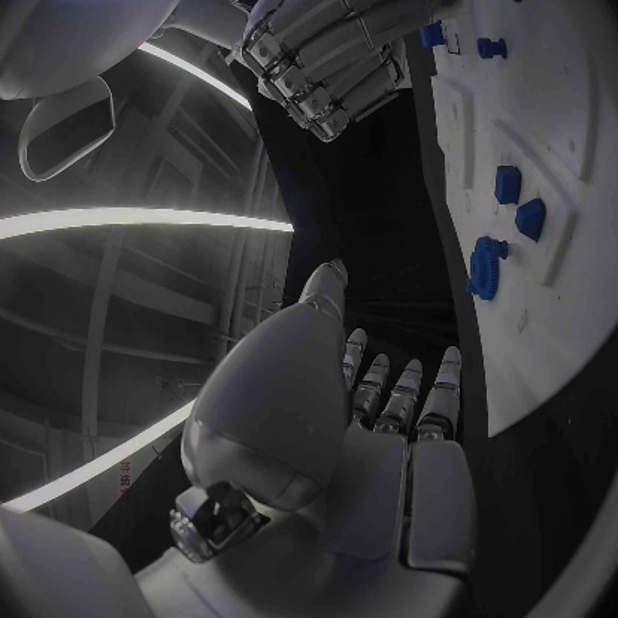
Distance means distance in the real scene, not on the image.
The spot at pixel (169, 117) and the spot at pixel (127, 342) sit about 7 ft from each other.
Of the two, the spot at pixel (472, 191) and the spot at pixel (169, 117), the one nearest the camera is the spot at pixel (472, 191).
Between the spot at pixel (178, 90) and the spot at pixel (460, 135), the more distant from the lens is the spot at pixel (178, 90).
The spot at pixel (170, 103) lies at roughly 5 ft from the camera.
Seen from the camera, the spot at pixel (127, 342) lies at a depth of 5 ft.
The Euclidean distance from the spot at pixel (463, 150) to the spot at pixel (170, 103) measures 9 ft.
